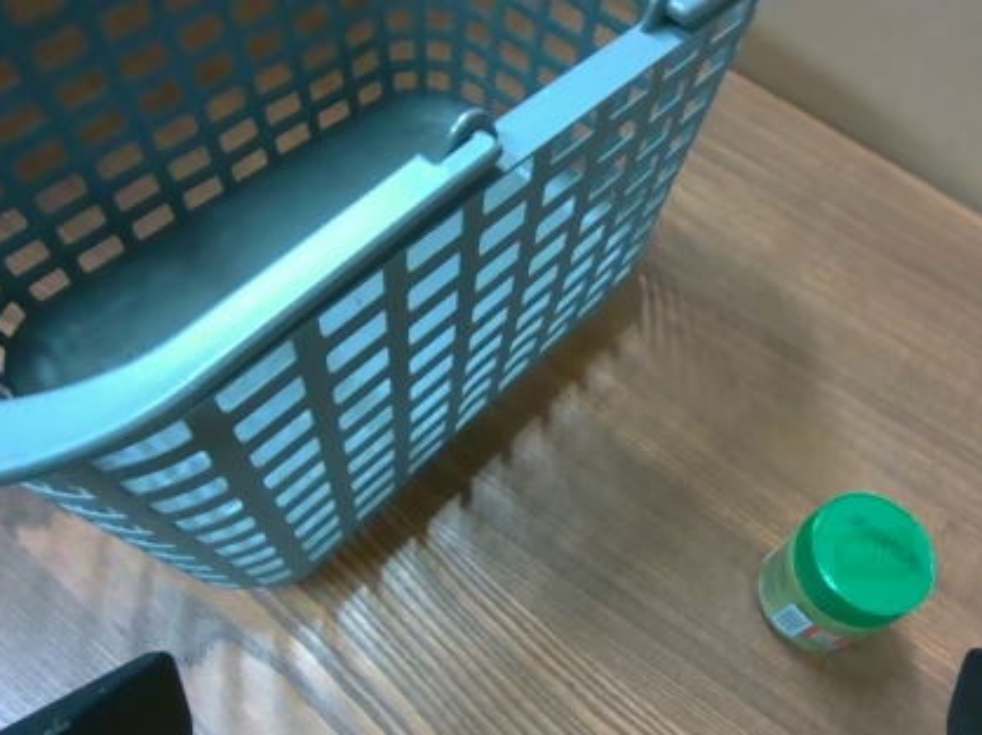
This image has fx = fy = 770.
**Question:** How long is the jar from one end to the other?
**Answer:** I'd say 9.9 cm.

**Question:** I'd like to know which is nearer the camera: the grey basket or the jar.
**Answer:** The jar.

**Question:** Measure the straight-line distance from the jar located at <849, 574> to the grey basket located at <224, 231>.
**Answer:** Looks like 44.3 cm.

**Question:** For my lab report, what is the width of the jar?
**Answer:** Approximately 6.5 cm.

